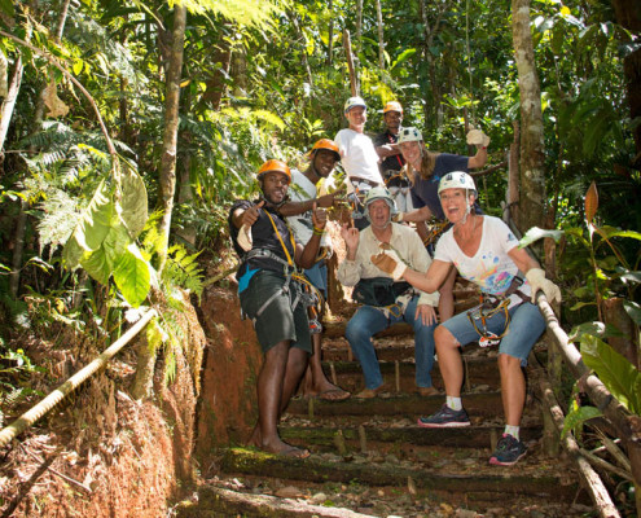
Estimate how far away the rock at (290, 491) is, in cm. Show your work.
Opposite edges: (275, 492), (301, 492)
True span ≈ 18.6 cm
Span in the image = 301 - 275 = 26 px
Focal length ≈ 610 px
Distance from the camera = focal length × true span / span in the image = 610 × 18.6 / 26 = 436.4 cm
